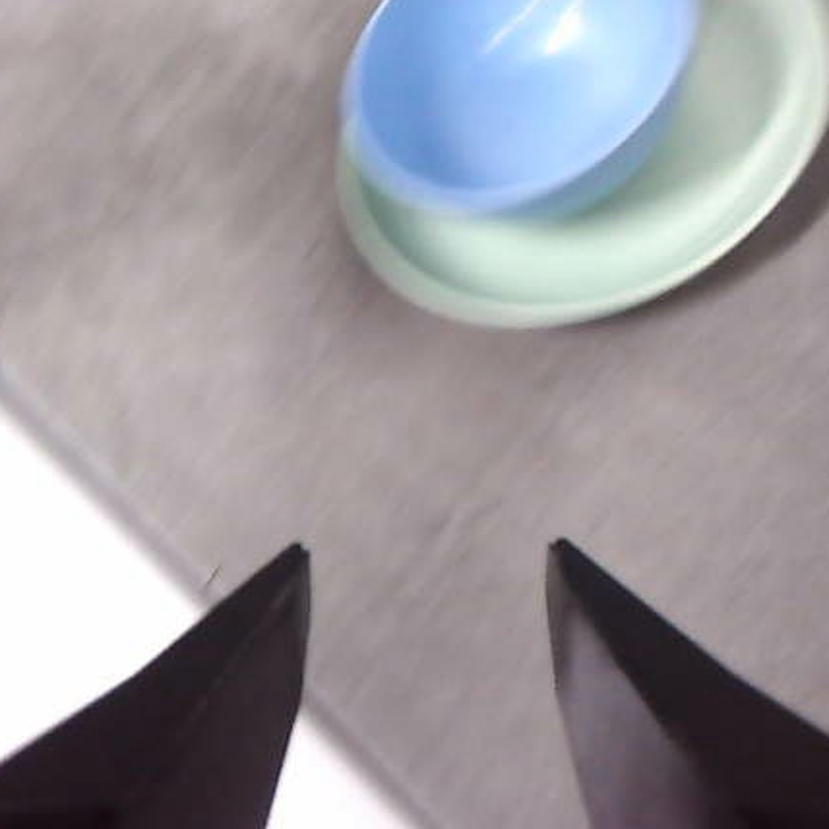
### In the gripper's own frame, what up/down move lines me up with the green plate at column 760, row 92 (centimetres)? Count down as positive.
-4.7

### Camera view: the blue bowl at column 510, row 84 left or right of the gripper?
right

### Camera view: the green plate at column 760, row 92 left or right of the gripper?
right

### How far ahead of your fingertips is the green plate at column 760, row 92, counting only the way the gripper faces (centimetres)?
24.9

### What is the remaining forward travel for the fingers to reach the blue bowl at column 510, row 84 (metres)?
0.304

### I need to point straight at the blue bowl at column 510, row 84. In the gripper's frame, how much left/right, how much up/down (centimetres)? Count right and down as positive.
(3.8, -4.6)

